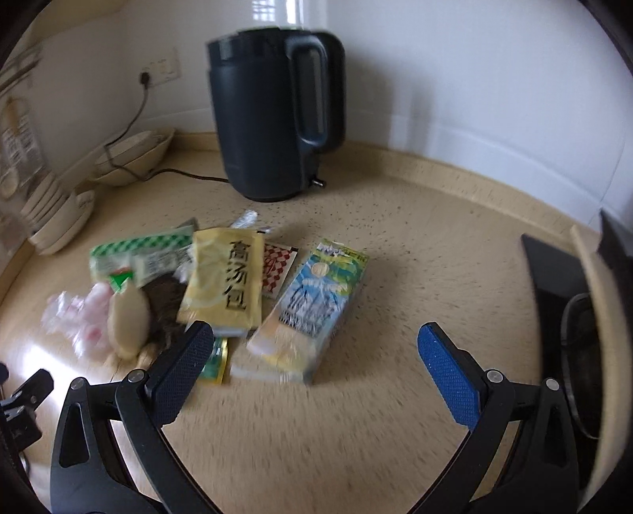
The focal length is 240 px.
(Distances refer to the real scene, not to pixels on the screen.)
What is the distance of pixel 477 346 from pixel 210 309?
0.249m

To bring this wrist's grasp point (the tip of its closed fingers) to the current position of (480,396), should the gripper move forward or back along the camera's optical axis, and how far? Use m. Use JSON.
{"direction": "back", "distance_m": 0.074}

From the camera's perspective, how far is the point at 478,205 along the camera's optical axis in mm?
334

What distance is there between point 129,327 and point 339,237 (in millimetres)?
247

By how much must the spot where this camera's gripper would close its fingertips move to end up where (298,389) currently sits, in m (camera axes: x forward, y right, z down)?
(0.044, -0.014, 0.069)

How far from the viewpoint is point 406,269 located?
9.99 inches

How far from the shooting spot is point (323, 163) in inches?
16.24

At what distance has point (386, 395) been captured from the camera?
0.546 feet

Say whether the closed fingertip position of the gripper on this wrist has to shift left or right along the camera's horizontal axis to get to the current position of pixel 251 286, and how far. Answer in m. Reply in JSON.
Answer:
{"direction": "left", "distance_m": 0.058}

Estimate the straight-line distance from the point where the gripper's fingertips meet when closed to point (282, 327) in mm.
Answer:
49

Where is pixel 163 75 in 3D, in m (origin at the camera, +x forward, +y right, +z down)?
(0.384, -0.366, -0.442)

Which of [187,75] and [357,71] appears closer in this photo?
[357,71]

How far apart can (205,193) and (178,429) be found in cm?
34.4

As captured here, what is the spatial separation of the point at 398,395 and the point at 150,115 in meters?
0.798

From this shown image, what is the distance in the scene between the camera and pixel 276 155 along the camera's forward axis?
0.279m

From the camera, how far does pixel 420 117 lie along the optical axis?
0.997ft

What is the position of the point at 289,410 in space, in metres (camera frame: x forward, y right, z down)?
(0.161, -0.019, 0.118)

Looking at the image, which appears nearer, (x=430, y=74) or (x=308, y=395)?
(x=308, y=395)

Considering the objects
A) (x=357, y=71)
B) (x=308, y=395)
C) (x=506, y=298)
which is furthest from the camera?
(x=357, y=71)

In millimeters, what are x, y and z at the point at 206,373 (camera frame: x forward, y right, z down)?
(178, -92, 99)

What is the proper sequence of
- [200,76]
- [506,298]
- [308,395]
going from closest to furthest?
[308,395] → [506,298] → [200,76]

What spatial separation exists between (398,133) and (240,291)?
328mm

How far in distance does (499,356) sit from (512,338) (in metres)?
0.031

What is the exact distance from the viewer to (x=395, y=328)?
0.680 ft

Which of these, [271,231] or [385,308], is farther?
[271,231]

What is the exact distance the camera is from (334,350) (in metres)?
0.196

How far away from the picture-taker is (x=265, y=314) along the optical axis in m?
0.219
